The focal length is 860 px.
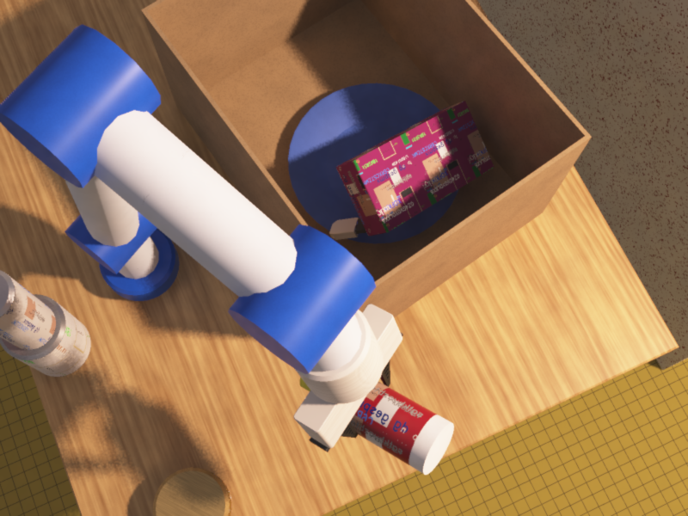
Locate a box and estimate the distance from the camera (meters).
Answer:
(414, 168), 1.002 meters

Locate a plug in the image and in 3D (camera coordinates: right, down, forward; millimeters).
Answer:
(347,229), at (4, -35, 1041)

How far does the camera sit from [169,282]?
3.443 feet

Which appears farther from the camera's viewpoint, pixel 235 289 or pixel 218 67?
pixel 218 67

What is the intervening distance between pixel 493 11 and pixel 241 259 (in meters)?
1.459

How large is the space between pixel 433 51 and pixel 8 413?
3.878ft

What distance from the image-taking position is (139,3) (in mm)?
1189

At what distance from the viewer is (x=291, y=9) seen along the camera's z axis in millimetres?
1109

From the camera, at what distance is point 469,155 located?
1.048 meters

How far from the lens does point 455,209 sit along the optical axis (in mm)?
1096

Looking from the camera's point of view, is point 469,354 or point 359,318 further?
point 469,354

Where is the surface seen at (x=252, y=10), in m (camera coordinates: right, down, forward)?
(-0.113, -0.305, 1.057)

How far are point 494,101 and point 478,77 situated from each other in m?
0.034

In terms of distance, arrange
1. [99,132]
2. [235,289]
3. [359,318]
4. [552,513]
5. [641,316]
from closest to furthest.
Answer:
[99,132] < [235,289] < [359,318] < [641,316] < [552,513]

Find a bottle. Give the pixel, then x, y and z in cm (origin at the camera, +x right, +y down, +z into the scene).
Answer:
[402,427], at (5.1, 15.0, 75.9)

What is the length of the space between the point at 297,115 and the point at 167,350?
350 millimetres

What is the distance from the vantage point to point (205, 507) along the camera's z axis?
95.0 cm

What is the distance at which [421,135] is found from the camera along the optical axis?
39.82 inches

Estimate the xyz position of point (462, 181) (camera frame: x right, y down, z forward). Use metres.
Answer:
(0.143, -0.092, 1.038)

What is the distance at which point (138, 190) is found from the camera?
543mm
